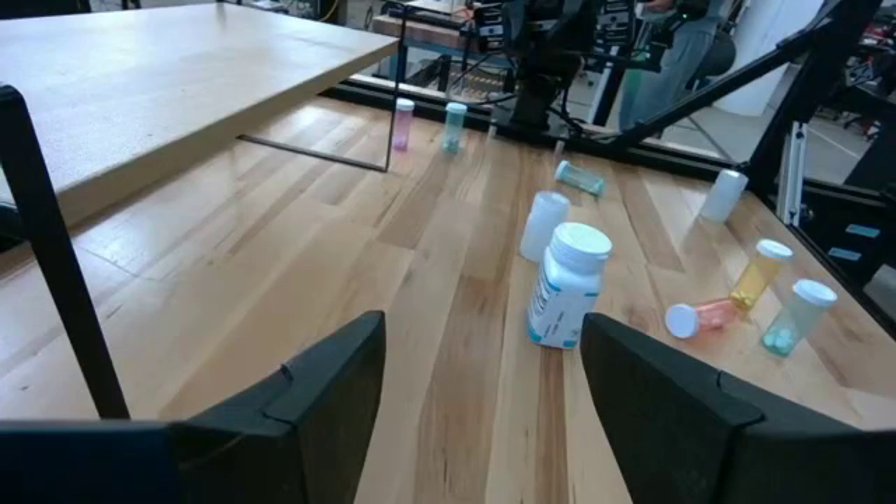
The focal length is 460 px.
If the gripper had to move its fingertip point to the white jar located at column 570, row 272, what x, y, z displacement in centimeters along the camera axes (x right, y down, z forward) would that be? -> 6.9, -0.8, 19.1
